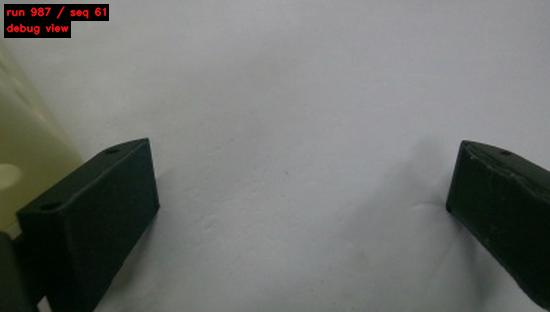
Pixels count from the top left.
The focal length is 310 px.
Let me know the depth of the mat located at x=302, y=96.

about 11.5 cm

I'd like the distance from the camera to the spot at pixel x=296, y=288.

about 8.7 cm

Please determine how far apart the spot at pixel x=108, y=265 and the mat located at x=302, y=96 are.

about 8.0 cm

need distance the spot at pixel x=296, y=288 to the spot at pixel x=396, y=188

about 4.4 cm

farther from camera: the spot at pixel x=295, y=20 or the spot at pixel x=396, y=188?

the spot at pixel x=295, y=20

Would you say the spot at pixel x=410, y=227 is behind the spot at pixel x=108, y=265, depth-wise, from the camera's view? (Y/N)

Y

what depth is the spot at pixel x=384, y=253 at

about 9.1 cm

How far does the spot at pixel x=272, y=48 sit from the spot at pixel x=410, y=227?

about 8.3 cm

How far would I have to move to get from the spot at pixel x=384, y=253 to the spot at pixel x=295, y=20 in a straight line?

about 9.7 cm

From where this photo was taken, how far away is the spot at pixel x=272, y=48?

about 12.5 cm

